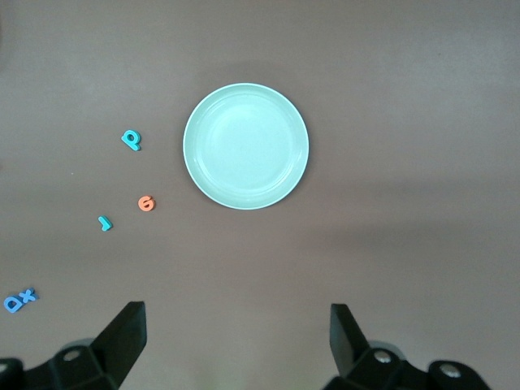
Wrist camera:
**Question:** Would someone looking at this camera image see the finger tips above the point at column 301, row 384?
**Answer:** yes

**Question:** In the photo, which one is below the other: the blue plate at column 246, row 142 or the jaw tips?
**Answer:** the jaw tips

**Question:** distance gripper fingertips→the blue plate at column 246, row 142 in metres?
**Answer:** 0.381 meters

